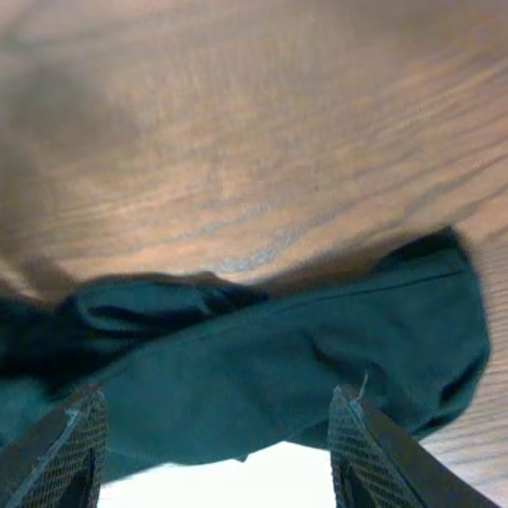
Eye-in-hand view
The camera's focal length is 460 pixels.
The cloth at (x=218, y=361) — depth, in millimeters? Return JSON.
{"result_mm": 333}
